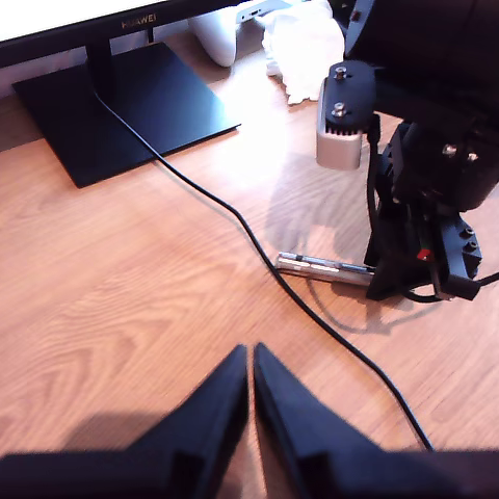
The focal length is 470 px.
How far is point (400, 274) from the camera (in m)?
0.32
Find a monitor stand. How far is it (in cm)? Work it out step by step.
Location: (147, 83)
Edge pixels: (43, 133), (194, 74)
Span in the image = √((194 − 43)² + (133 − 74)²) = 162 px
Physical span ≈ 18.2 cm
Distance from the camera = focal length × physical span ÷ span in the image = 470 × 18.2 ÷ 162 = 52.8 cm
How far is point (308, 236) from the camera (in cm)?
41.3
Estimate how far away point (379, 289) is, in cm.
34.3
